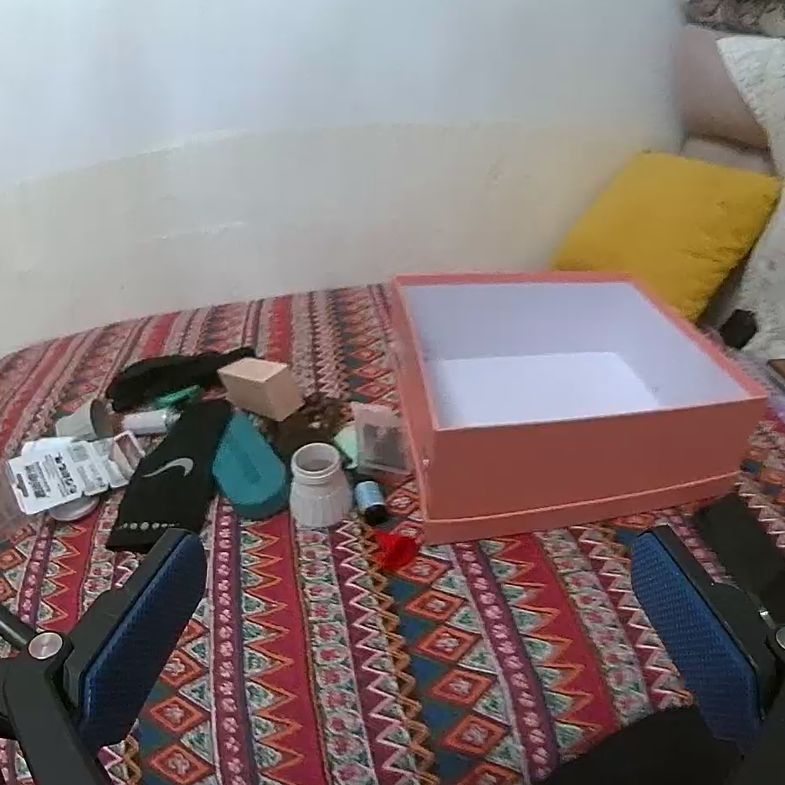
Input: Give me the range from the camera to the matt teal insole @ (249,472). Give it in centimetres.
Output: 47.2 cm
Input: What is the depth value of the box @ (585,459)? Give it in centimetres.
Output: 41.2 cm
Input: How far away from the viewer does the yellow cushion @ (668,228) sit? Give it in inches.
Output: 31.5 in
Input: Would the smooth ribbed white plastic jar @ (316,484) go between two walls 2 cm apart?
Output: nope
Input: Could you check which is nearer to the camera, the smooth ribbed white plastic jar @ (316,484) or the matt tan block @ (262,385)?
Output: the smooth ribbed white plastic jar
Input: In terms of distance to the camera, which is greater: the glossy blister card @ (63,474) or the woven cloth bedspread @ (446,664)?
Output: the glossy blister card
